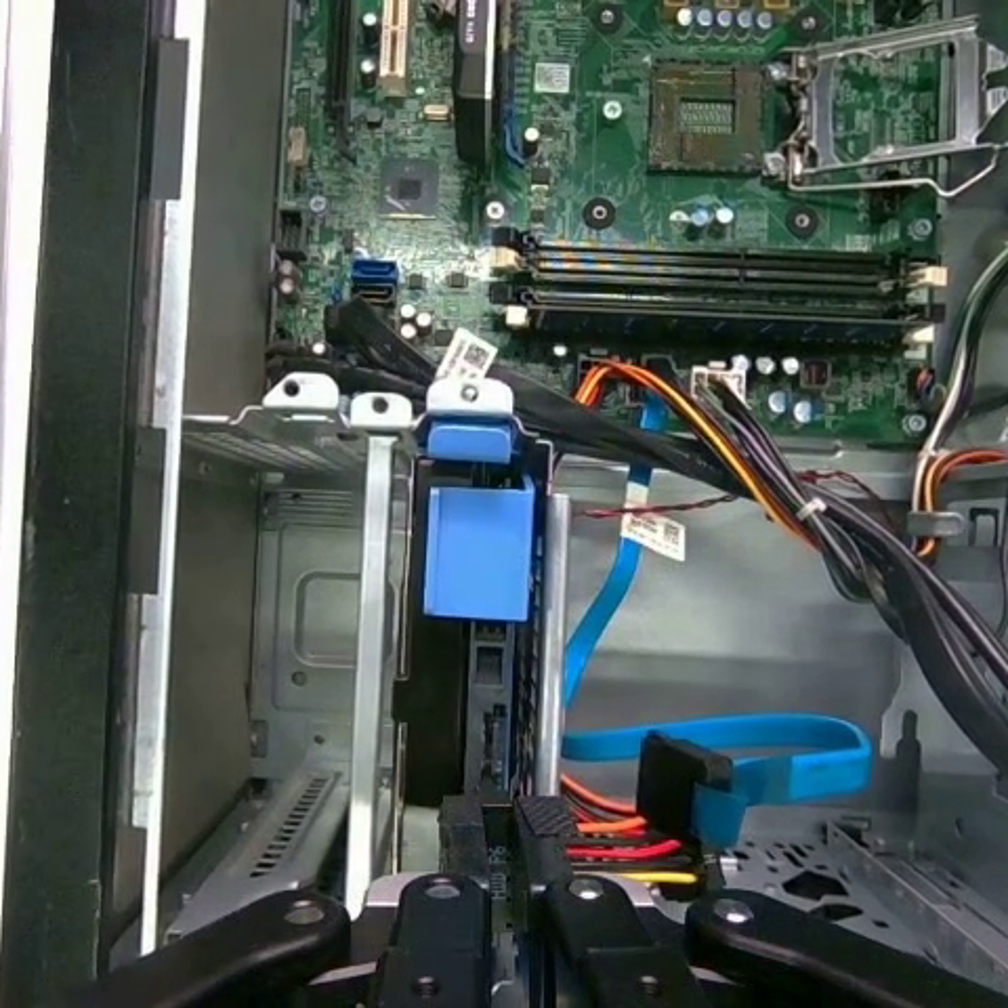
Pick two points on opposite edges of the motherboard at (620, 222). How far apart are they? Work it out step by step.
Physical size ≈ 24.6 cm
Opposite edges: (280, 222), (939, 222)
Apparent size = 939 − 280 = 659 px
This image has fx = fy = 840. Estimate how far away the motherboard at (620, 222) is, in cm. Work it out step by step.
Distance = focal length × physical size / apparent size = 840 × 24.6 / 659 = 31.4 cm
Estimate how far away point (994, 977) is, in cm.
21.0
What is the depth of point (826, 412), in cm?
30.7
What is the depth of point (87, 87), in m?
0.156
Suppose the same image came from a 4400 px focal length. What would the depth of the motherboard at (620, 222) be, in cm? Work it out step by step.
Distance = focal length × physical size / apparent size = 4400 × 24.6 / 659 = 164.2 cm
